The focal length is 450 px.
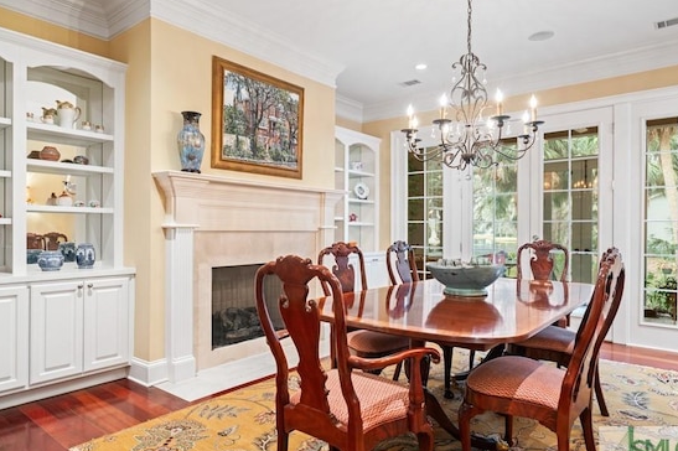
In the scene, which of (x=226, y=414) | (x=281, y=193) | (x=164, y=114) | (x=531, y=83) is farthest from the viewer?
(x=531, y=83)

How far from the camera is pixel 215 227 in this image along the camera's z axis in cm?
358

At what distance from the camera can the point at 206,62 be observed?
355cm

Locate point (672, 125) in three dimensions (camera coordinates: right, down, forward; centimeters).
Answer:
(317, -95, 432)

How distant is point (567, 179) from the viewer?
485cm

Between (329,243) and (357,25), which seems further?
(329,243)

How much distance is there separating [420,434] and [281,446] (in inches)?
22.6

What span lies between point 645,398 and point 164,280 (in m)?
3.43

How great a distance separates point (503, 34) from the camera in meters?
3.99

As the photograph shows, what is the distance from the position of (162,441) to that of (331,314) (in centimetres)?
119

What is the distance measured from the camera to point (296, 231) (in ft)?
14.1

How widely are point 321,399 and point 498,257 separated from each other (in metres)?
3.05

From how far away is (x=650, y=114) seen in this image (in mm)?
4381

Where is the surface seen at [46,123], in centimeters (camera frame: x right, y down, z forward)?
(-208, -73, 313)

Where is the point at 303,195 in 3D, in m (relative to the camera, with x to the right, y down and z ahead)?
(-0.35, -0.29, 4.32)

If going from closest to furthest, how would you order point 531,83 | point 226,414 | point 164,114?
point 226,414 → point 164,114 → point 531,83

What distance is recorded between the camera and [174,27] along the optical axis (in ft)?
10.9

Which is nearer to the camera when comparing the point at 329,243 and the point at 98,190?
the point at 98,190

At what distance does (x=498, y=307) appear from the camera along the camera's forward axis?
2360mm

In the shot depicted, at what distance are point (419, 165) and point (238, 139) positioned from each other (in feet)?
9.64

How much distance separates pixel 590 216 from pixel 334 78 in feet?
9.97

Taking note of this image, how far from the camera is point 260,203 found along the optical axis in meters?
3.92
